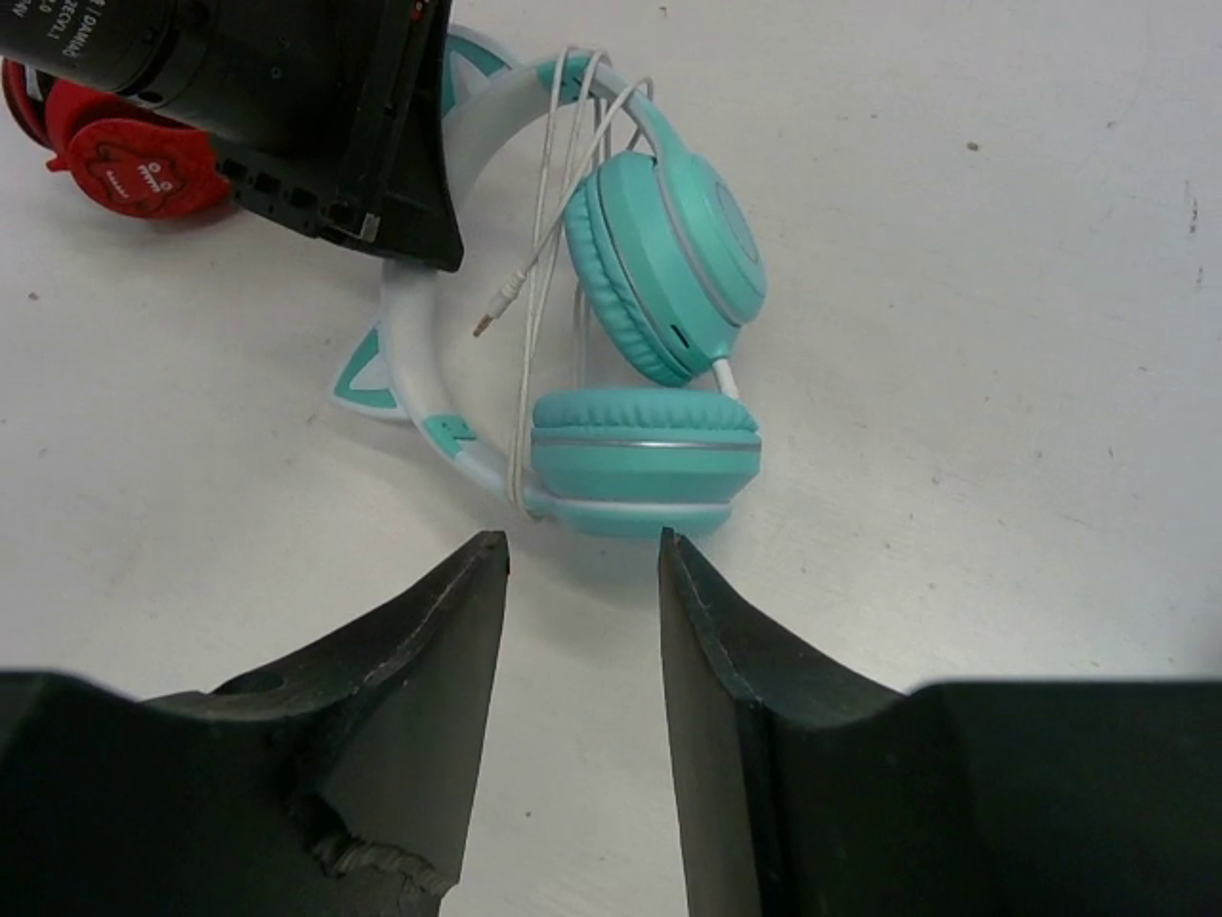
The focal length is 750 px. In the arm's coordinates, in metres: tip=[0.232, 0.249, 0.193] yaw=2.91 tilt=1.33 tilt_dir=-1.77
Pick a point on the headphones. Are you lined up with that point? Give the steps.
Headphones: at (634, 463)
Where the gripper would land, going straight down: (645, 691)
Offset right in the picture ≈ 0.004 m
Offset up in the picture ≈ 0.060 m
Picture right, in the arm's axes = (cos(yaw), sin(yaw)) = (cos(2.91), sin(2.91)) = (-0.973, 0.230)
Picture up, in the arm's axes = (-sin(yaw), cos(yaw)) = (-0.230, -0.973)
Move = offset right · picture right + offset up · picture up = 0.004 · (-0.973, 0.230) + 0.060 · (-0.230, -0.973) = (-0.018, -0.057) m
Goal = tip + move = (0.232, 0.249) + (-0.018, -0.057) = (0.214, 0.192) m
Length of the move = √((-0.018)² + (-0.057)²) = 0.060 m
Lined up (within 0.02 m)? 0.060 ≥ 0.02, so no
